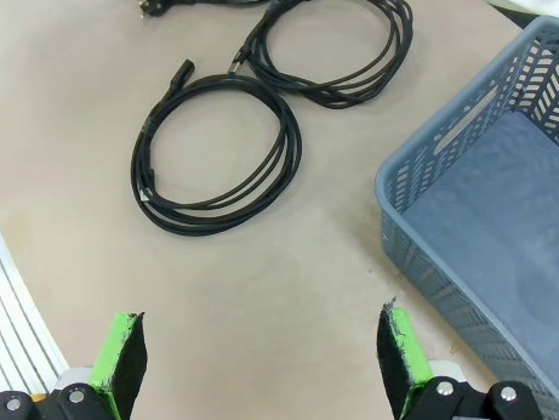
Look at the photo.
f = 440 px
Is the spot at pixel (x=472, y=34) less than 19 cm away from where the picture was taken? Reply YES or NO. NO
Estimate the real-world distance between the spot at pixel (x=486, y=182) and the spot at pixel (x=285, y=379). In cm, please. Looks like 24.8 cm.
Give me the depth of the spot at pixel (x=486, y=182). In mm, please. Roughly 369 mm.
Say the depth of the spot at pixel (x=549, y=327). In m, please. Roughly 0.321 m.
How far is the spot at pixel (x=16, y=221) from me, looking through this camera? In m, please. 0.437 m from the camera.
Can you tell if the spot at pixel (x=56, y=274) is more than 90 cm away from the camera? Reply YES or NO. NO
